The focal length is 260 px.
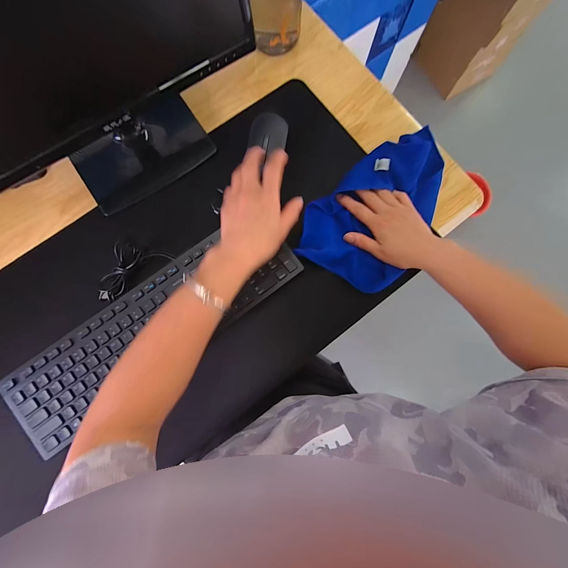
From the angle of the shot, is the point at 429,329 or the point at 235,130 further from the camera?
the point at 429,329

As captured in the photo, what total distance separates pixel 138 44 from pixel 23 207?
45.7 centimetres

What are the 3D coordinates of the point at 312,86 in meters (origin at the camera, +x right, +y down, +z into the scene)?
(0.051, -0.346, 0.465)

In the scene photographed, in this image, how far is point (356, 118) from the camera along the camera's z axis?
0.461 meters

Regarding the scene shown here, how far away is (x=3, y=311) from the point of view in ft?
1.460

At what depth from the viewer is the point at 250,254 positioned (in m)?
0.298

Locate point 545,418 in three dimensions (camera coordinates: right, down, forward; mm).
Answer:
(252, 129, 255)

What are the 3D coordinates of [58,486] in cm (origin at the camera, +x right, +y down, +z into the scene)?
(-18.6, 16.7, 21.8)

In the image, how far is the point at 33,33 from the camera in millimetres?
452

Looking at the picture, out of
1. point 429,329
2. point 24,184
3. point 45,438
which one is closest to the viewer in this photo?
point 45,438

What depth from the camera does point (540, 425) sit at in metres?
0.253

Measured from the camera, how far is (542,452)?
8.86 inches

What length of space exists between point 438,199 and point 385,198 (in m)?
0.106

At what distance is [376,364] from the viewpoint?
0.902 metres

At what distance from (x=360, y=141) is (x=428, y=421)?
1.404 feet

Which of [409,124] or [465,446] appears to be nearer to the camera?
[465,446]

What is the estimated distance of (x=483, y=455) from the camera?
0.230 metres

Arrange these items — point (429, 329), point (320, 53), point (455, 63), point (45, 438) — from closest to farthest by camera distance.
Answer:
point (45, 438)
point (320, 53)
point (429, 329)
point (455, 63)

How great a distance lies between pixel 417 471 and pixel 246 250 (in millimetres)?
262

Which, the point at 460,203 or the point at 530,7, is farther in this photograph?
the point at 530,7

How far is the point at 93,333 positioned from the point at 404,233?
46.9 centimetres

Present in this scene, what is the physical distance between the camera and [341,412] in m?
0.300

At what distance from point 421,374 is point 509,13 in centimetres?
130.0
